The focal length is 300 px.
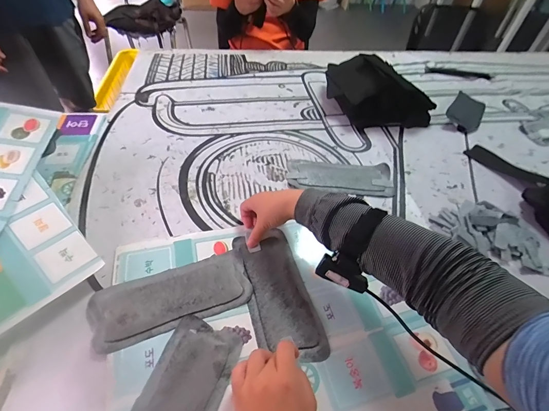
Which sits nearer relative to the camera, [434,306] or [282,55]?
[434,306]

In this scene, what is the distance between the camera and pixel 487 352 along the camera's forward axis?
0.932 feet

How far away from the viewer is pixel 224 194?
0.62m

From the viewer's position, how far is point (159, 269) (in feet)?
1.62

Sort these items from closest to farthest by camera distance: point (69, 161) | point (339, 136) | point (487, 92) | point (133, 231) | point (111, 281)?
point (111, 281) → point (133, 231) → point (69, 161) → point (339, 136) → point (487, 92)

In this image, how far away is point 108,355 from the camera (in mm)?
395

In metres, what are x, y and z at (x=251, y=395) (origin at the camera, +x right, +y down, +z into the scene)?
(-0.025, 0.208, 0.327)

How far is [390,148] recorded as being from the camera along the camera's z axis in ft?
2.52

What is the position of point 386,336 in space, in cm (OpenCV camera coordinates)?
(16.7, 19.5, 44.7)

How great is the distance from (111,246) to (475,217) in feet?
2.23

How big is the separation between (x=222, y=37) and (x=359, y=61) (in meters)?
0.93

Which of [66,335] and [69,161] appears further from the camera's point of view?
[69,161]

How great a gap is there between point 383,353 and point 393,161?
45.5 cm

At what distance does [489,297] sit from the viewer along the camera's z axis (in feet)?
0.98

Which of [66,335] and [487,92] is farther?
[487,92]

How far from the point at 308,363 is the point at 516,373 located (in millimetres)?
240

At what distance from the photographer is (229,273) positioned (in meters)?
0.49

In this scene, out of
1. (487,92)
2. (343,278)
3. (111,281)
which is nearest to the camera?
(343,278)

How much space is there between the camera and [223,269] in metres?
0.50

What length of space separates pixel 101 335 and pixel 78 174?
37.0cm

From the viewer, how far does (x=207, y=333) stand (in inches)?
16.94

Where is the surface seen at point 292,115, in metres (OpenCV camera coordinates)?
(0.051, -0.258, 0.860)

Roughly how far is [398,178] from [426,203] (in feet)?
0.29
